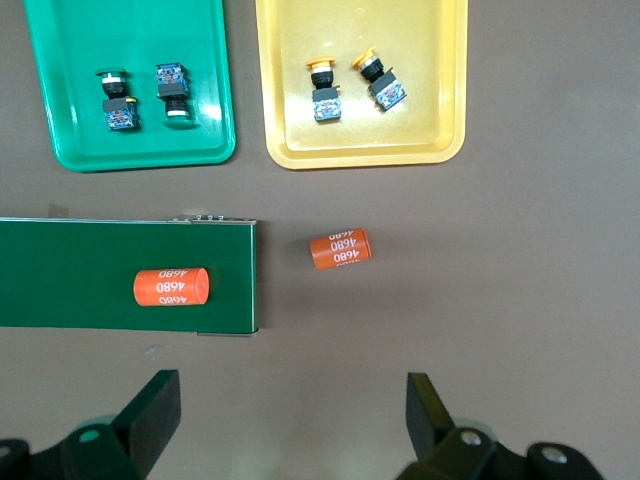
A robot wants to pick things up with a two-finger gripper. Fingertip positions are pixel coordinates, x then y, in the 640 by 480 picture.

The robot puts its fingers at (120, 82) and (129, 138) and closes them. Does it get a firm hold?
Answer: No

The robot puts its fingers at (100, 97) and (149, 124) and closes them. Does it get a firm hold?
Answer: No

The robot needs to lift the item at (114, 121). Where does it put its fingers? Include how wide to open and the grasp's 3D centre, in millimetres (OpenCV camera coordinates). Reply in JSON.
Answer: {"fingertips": [[101, 116], [149, 113]], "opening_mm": 67, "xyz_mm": [-273, -175, 531]}

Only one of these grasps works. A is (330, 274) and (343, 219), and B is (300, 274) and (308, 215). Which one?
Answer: A

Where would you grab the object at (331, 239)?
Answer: [[334, 226], [345, 266]]

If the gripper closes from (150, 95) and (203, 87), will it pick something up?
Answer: Yes

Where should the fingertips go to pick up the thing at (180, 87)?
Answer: [[150, 98], [205, 95]]

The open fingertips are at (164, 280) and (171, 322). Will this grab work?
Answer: No

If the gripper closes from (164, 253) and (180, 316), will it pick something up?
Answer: Yes

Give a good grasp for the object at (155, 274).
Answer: [[170, 261], [176, 308]]

